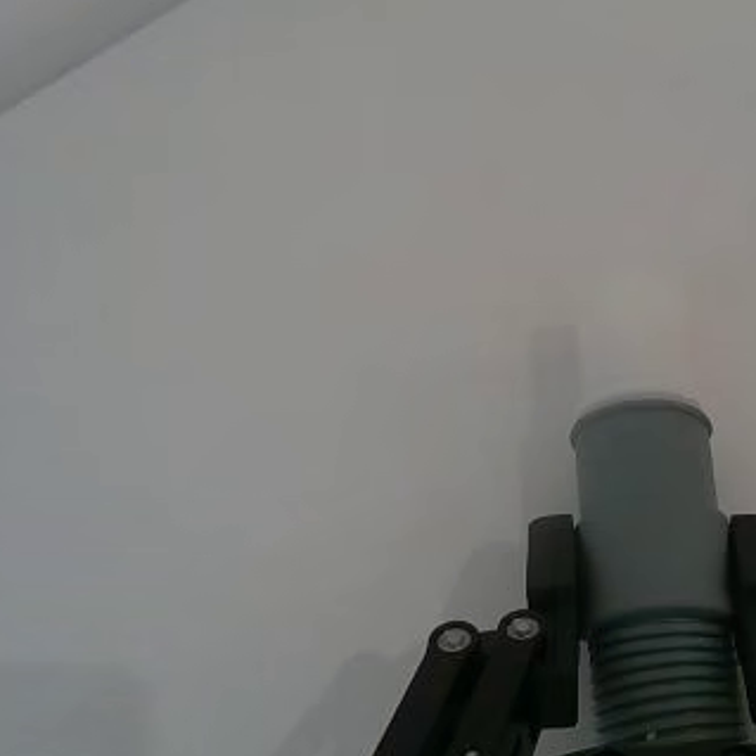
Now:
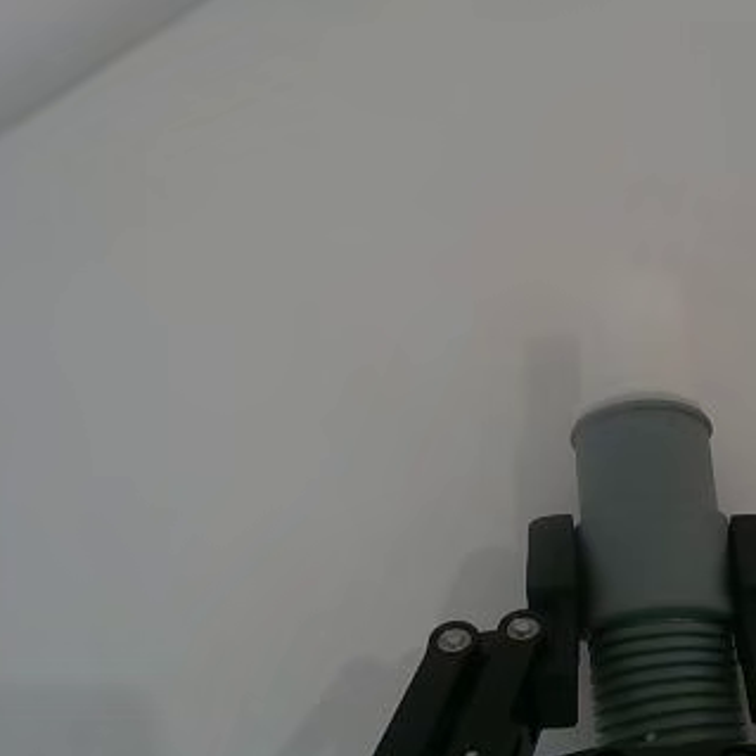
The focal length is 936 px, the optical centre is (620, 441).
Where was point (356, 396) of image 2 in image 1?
[359, 390]
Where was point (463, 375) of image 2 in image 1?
[467, 370]
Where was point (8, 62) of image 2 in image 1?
[9, 46]
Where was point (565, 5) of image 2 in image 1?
out of view
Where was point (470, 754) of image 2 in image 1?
on the gripper
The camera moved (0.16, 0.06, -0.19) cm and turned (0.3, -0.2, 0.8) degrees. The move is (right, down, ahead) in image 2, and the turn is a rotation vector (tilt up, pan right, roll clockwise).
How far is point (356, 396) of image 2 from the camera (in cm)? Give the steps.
Same point in image 1: (359, 390)
Lens distortion: small
Without the rotation = (359, 390) rotated by (-0.3, 0.2, -0.8) degrees = (362, 399)
Disparity in x = 362 - 356 = 6 px, too small to triangulate
Depth by eye ~ 20.4 cm
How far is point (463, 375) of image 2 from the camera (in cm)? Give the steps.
Same point in image 1: (467, 370)
Lens distortion: small
Without the rotation = (467, 370) rotated by (-0.3, 0.2, -0.8) degrees = (469, 377)
Disparity in x = 469 - 463 = 6 px, too small to triangulate
Depth by eye ~ 20.4 cm
